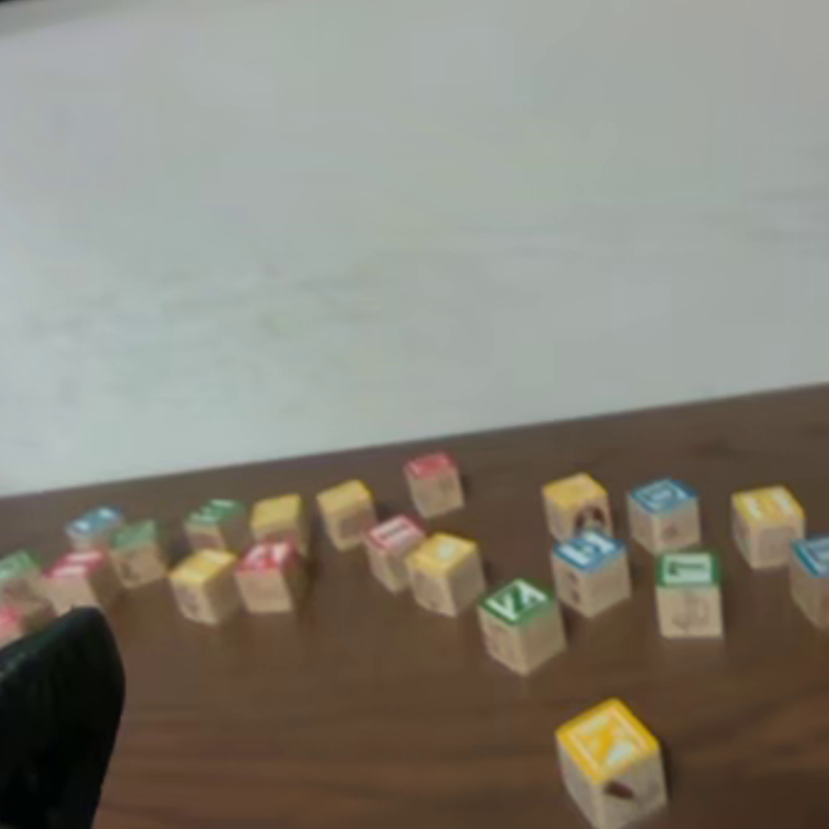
Operator: If something is placed just right of the yellow block near (x=603, y=736) in the picture, is it on the side of the yellow block near (x=603, y=736) that faces the red-edged block near (x=79, y=579)?
Robot: No
Operator: Listing them left to right as the camera sees them, which should I name first, the red-edged block near (x=79, y=579) or the green-edged block near (x=517, y=601)?
Robot: The red-edged block
Operator: A curtain is lowered over the photo from its top edge. Which of the yellow block near (x=603, y=736) or the green-edged block near (x=517, y=601) gets covered first?
Robot: The green-edged block
